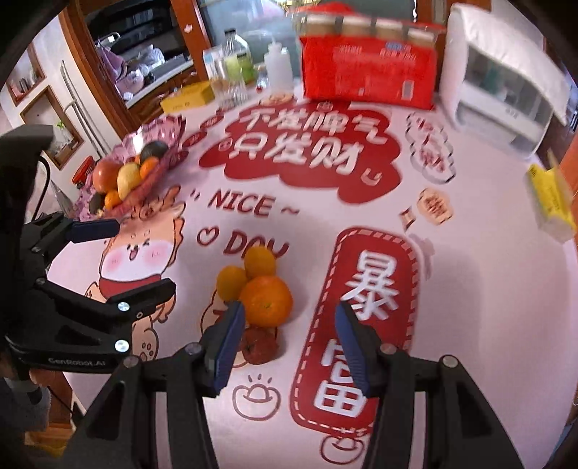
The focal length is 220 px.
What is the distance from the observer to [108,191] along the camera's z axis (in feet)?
0.919

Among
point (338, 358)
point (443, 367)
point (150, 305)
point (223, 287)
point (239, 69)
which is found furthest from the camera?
point (239, 69)

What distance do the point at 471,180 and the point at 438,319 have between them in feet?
0.761

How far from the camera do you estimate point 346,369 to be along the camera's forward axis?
0.168m

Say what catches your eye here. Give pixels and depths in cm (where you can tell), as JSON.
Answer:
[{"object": "white appliance", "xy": [502, 94]}, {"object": "wrinkled red-brown fruit", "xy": [258, 345], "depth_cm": 16.5}, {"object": "red package", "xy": [369, 70], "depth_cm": 30.0}, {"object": "pink scalloped fruit tray", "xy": [160, 132], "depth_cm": 34.9}]

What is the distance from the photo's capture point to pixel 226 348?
0.084m

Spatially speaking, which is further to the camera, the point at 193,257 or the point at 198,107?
the point at 198,107

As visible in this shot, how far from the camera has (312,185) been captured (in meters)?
0.271

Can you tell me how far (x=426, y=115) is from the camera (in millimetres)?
336

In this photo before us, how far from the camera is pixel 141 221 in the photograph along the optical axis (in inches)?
11.54

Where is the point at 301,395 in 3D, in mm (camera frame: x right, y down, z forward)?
(10, 128, 161)

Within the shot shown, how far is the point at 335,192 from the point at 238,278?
6.05 inches

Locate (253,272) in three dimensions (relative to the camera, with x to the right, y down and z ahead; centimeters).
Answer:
(-3.4, 2.2, 20.0)

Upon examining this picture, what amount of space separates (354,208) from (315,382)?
189 millimetres

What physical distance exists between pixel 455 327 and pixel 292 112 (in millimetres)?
435

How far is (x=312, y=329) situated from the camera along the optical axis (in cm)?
19.0

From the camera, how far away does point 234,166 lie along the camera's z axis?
314mm

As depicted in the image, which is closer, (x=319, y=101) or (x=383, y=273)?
(x=383, y=273)
